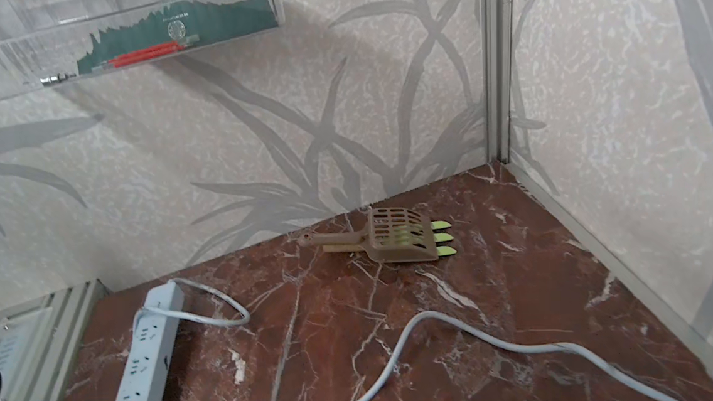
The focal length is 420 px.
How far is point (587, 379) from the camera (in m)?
0.431
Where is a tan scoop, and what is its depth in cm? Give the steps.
Position in the image: (397, 238)
Opposite edges: (302, 235), (434, 235)
Size in the image = 434 - 302 = 132 px
Actual size ≈ 19.0 cm
Depth = focal length · actual size / size in the image = 420 · 19.0 / 132 = 60.5 cm
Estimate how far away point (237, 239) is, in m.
0.746
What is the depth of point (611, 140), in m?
0.504
